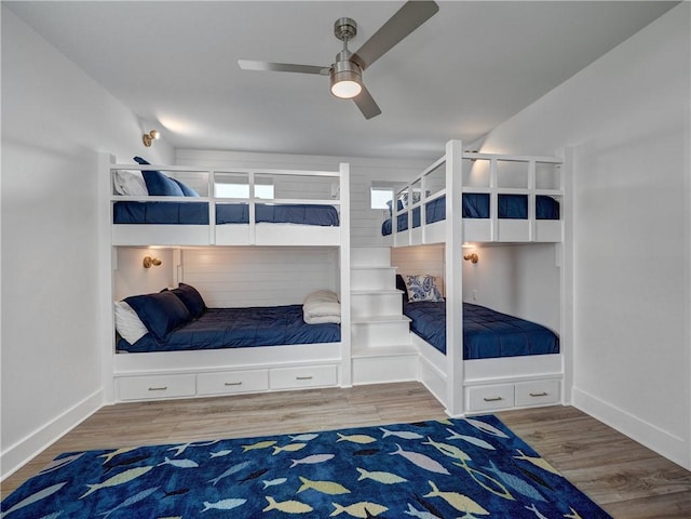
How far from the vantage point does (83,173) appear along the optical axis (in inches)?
93.4

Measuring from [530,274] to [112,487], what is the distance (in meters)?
3.48

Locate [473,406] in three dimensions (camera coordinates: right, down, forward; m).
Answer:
(1.00, 1.14, 2.40)

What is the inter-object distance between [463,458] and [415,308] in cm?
175

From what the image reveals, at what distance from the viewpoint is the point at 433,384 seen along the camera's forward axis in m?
2.70

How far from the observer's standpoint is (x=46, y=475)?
67.7 inches

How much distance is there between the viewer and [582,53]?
2.22 m

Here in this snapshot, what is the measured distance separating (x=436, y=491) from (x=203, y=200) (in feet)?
8.42

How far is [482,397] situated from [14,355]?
3.09m

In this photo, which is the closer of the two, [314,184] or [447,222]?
[447,222]

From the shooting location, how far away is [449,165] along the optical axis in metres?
2.34

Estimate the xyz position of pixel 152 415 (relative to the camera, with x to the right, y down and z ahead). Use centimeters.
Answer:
(-148, 120, 237)

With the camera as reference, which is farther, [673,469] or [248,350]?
[248,350]

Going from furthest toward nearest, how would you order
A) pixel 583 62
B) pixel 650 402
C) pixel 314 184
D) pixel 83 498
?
pixel 314 184 → pixel 583 62 → pixel 650 402 → pixel 83 498

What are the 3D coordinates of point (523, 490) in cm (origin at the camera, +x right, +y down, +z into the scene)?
(91, 119, 158)

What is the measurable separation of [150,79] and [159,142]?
1.30 meters

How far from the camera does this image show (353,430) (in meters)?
2.14

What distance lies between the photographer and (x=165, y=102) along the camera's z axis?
9.49ft

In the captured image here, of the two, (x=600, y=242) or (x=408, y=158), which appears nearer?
(x=600, y=242)

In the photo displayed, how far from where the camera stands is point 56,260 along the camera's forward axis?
2102 millimetres

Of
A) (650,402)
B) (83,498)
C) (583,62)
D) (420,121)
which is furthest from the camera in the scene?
(420,121)

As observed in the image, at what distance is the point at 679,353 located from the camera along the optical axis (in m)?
1.80

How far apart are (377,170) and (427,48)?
240cm
